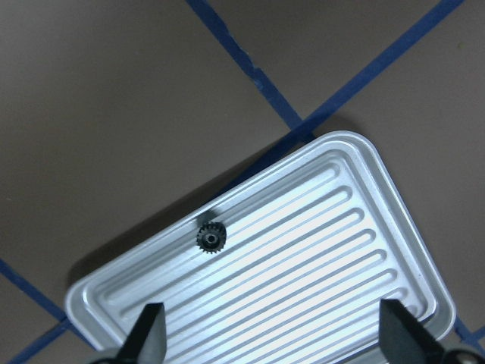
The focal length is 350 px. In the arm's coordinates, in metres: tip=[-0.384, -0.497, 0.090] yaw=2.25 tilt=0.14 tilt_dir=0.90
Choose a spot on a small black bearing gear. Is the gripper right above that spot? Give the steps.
Small black bearing gear: pixel (211, 236)
Where the gripper would land: (255, 226)
Gap right in the picture ≈ -0.032 m
Gap up in the picture ≈ -0.003 m
Picture right, in the arm's axes = (cos(yaw), sin(yaw)) = (cos(2.25), sin(2.25)) = (-0.628, 0.778)
Picture up, in the arm's axes = (-sin(yaw), cos(yaw)) = (-0.778, -0.628)
Move = gap right × picture right + gap up × picture up = -0.032 × (-0.628, 0.778) + (-0.003) × (-0.778, -0.628) = (0.022, -0.023) m
Target = tip + move = (-0.384, -0.497) + (0.022, -0.023) = (-0.362, -0.520) m
Length of the move = √(0.022² + (-0.023)²) = 0.032 m
Lined up (within 0.02 m)? 0.032 ≥ 0.02, so no
